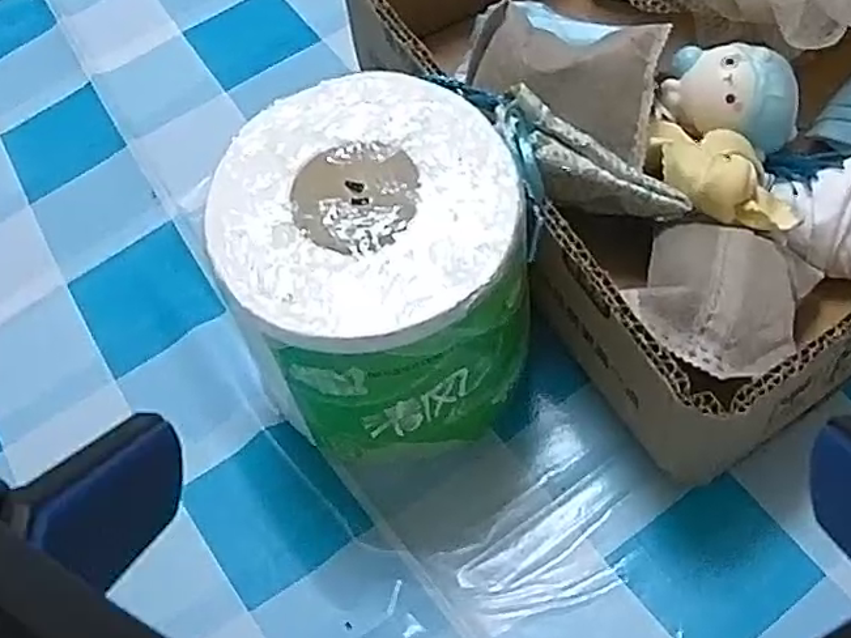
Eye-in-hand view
Input: If the camera had to face the cardboard box at (700, 429) squarely, which way would it rotate, right or left?
Output: right
Input: Would turning the camera to the right make the cardboard box at (700, 429) drift toward the edge of the frame?
Output: no
